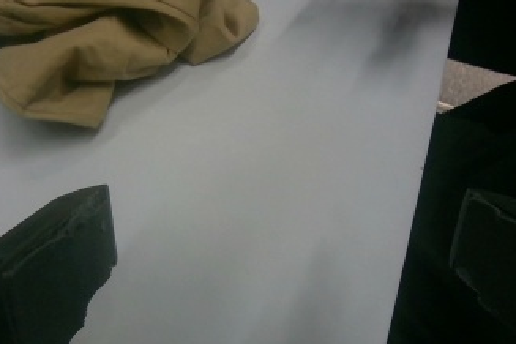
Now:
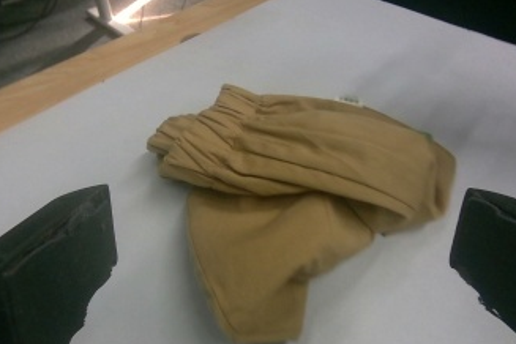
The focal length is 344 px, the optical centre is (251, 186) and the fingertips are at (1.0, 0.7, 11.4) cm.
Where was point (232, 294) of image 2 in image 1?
[14, 78]
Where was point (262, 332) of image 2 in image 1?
[53, 112]
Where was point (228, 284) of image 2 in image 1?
[9, 72]
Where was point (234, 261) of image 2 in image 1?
[17, 58]
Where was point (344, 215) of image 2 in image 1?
[132, 29]
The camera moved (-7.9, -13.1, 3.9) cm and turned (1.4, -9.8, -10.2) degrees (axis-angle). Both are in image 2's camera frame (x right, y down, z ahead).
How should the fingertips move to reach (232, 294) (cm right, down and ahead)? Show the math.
Match in image 1: (14, 78)
Lens distortion: small
Without the rotation = (14, 78) rotated by (-1.4, 9.8, 10.2) degrees = (113, 65)
Parallax in y = 65 - 294 = -229 px
Pixels from centre = 65 - 186 = -121 px
Depth = (focal length × move down - pixels from centre × move ahead) / parallax = (344 × (-13.1) - (-121) × 3.9) / (-229) = (-4506.4 - (-471.9)) / (-229) = -4034.5 / (-229) = 17.6 cm
Right of the camera = (x - centre x) × depth / focal length = (232 - 251) × 17.6 / 344 = -1.0 cm
Down from the camera = (y - centre y) × depth / focal length = (294 - 186) × 17.6 / 344 = 5.5 cm
From the fingertips = (right, down, depth) - fingertips = (-1.0, 5.5, 17.6) - (1.0, 0.7, 11.4) = (-2.0, 4.8, 6.2) cm
Would the fingertips close on that exact spot? no
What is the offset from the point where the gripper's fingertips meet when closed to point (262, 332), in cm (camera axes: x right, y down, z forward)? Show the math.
Match in image 1: (53, 112)
Lens distortion: small
Without the rotation = (53, 112) rotated by (-1.4, 9.8, 10.2) degrees = (139, 100)
Parallax in y = 100 - 332 = -232 px
Pixels from centre = 100 - 186 = -86 px
Depth = (focal length × move down - pixels from centre × move ahead) / parallax = (344 × (-13.1) - (-86) × 3.9) / (-232) = (-4506.4 - (-335.4)) / (-232) = -4171 / (-232) = 18.0 cm
Right of the camera = (x - centre x) × depth / focal length = (262 - 251) × 18.0 / 344 = 0.6 cm
Down from the camera = (y - centre y) × depth / focal length = (332 - 186) × 18.0 / 344 = 7.6 cm
From the fingertips = (right, down, depth) - fingertips = (0.6, 7.6, 18.0) - (1.0, 0.7, 11.4) = (-0.4, 6.9, 6.6) cm
Would the fingertips close on that exact spot? no
